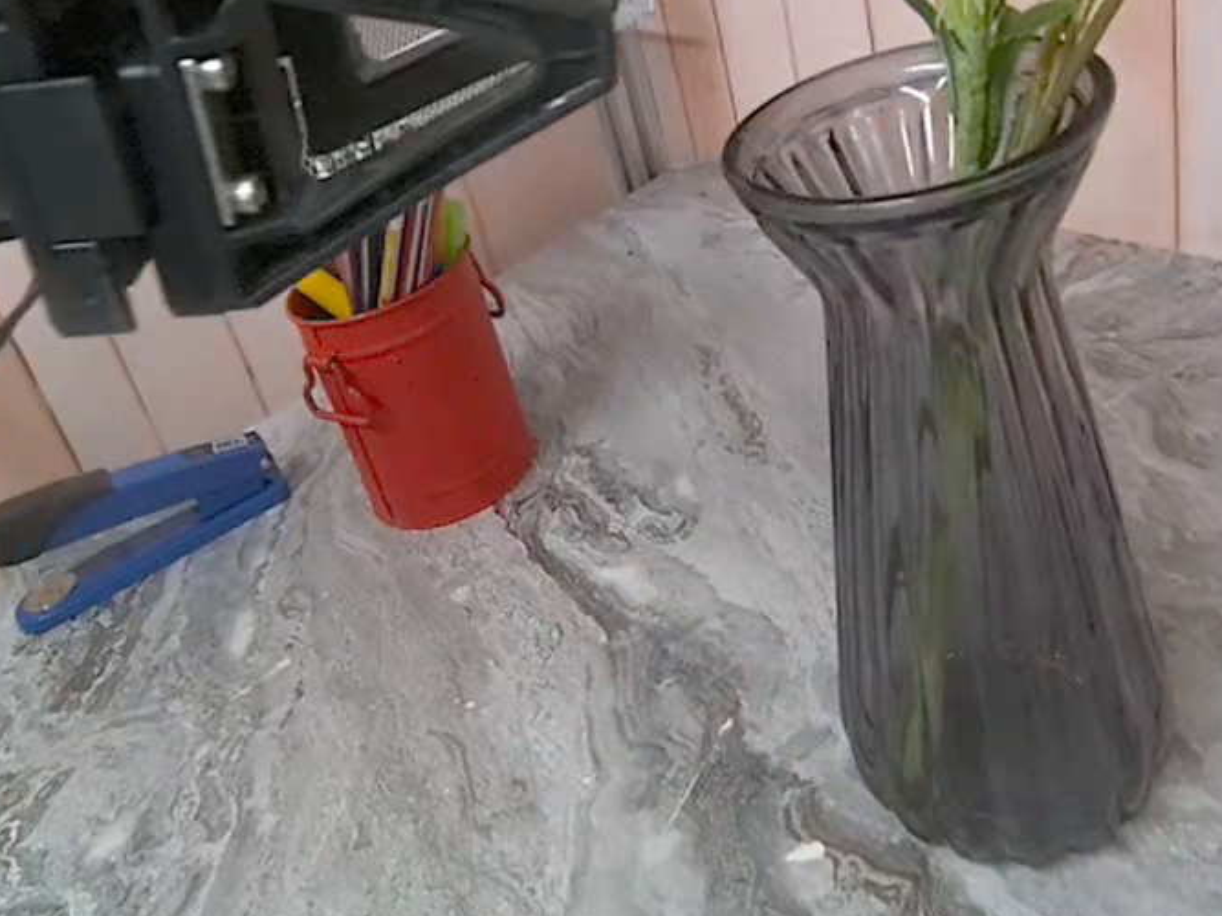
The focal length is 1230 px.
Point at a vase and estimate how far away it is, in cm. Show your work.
Position in the image: (992, 488)
Endpoints: (912, 44), (982, 860)
Size in the image = √((982 − 912)² + (860 − 44)²) = 819 px
Real size ≈ 22.5 cm
Depth = focal length × real size ÷ size in the image = 1230 × 22.5 ÷ 819 = 33.8 cm
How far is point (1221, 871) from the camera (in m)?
0.357
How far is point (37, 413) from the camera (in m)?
0.766
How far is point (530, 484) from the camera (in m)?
0.636
